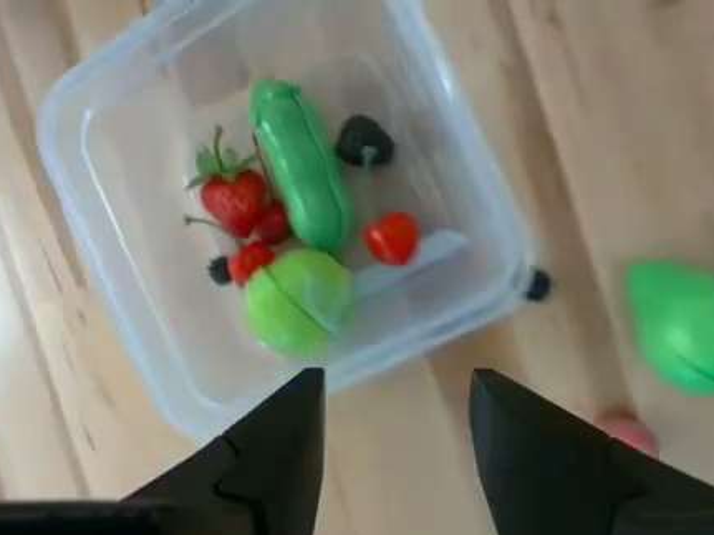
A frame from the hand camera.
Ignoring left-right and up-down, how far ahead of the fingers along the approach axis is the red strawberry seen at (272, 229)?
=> Depth-wise, along the approach, the red strawberry seen at (272, 229) lies in front of the fingers by 6.4 inches.
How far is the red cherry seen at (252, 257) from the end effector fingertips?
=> The red cherry seen at (252, 257) lies roughly 6.5 inches from the fingertips.
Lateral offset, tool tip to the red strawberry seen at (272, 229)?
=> To line the gripper up with the red strawberry seen at (272, 229), it needs to move 2.1 inches left.
